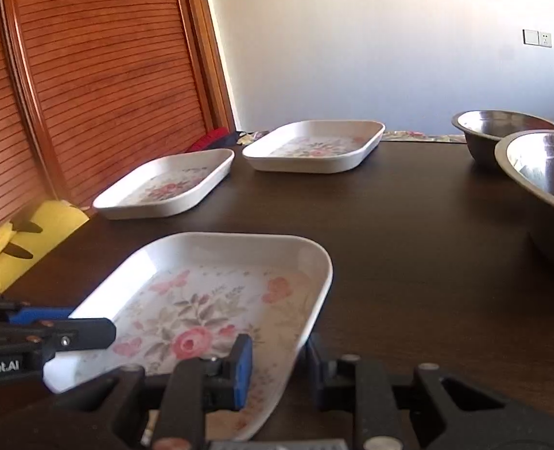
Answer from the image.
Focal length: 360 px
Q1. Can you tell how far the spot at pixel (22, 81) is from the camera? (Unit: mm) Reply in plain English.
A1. 638 millimetres or so.

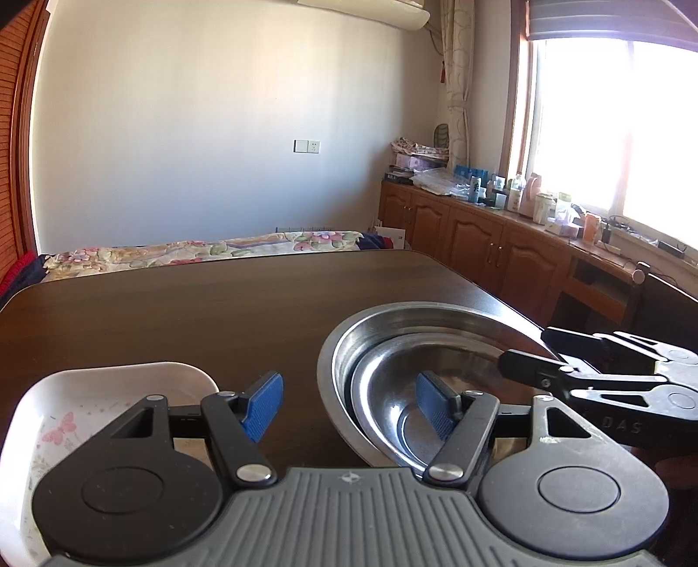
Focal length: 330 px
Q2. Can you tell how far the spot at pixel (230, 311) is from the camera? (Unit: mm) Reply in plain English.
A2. 312 millimetres or so.

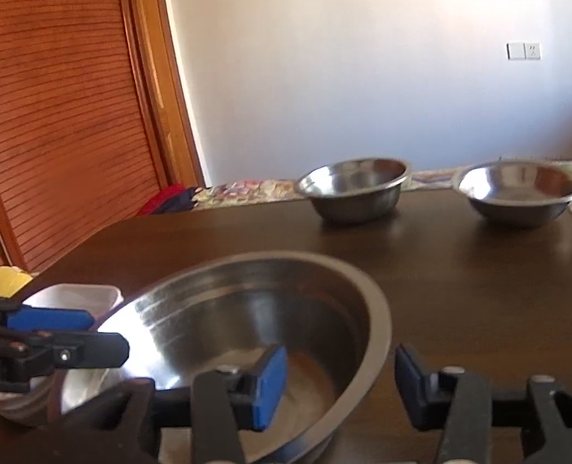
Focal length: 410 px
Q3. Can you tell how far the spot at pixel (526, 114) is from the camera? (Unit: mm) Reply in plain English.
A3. 1703 millimetres or so.

